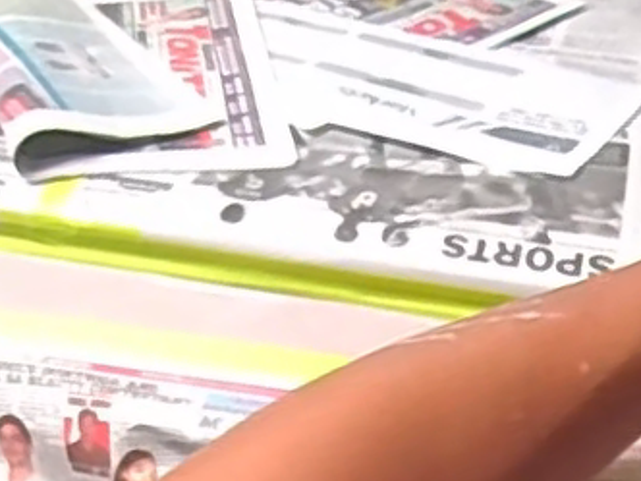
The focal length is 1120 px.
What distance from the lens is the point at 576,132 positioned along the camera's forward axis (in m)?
0.696

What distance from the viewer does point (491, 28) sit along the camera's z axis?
859mm

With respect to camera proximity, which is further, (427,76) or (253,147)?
(427,76)

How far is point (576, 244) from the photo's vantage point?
594mm

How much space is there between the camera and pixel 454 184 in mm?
642

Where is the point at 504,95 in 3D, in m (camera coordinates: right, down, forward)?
(0.120, -0.094, 0.748)

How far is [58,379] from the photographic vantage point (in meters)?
0.581

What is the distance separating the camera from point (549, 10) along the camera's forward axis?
2.872 feet

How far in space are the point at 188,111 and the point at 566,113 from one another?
0.240 metres

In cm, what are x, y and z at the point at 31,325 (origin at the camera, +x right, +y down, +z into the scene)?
(-15.7, 4.6, 60.1)

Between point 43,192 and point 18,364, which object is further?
point 43,192

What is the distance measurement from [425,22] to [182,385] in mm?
406

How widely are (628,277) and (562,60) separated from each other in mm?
490

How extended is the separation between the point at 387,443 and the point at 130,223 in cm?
38.8

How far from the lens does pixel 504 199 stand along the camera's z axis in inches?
24.69

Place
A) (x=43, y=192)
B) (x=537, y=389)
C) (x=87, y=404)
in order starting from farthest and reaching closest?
1. (x=43, y=192)
2. (x=87, y=404)
3. (x=537, y=389)

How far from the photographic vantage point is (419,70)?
78.1 centimetres

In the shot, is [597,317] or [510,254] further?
[510,254]

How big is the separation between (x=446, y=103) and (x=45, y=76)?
260 millimetres

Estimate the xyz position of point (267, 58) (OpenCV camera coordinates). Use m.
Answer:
(-0.038, -0.128, 0.798)

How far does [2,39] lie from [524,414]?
22.51 inches

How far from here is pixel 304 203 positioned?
629 millimetres

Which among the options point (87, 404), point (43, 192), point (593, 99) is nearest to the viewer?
point (87, 404)
